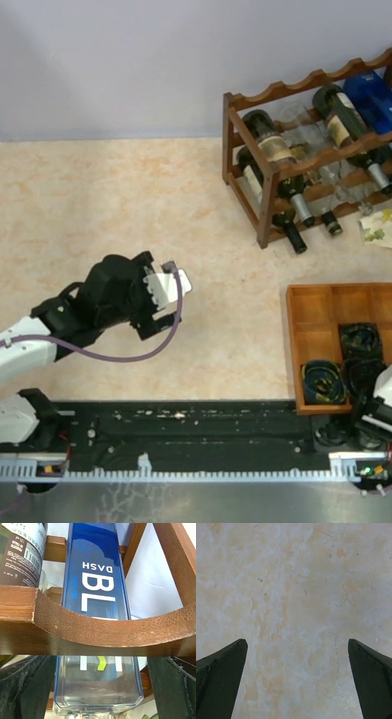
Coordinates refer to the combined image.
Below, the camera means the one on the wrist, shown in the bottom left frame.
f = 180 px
what's the side-to-side gap from the fingers to the bottle at column 97, row 584
left: 6 millimetres
How much does the wrist need to advance for the fingertips to be even with the bottle at column 97, row 584?
58 millimetres
Figure out the distance from the fingertips to the rack at column 97, row 632.
62 millimetres
